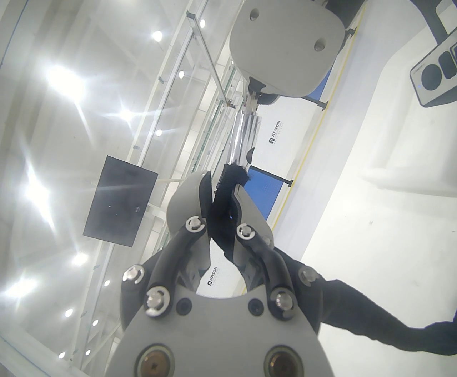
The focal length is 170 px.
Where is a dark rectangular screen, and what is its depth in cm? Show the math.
Position in the image: (119, 201)
Edge pixels: (105, 241), (132, 164)
Span in the image = √((132 − 105)² + (241 − 164)²) = 82 px
Physical span ≈ 148.7 cm
Depth = focal length × physical span / span in the image = 170 × 148.7 / 82 = 308.3 cm
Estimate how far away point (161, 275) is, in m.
0.071
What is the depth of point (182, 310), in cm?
6.2
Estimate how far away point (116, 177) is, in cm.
298.8
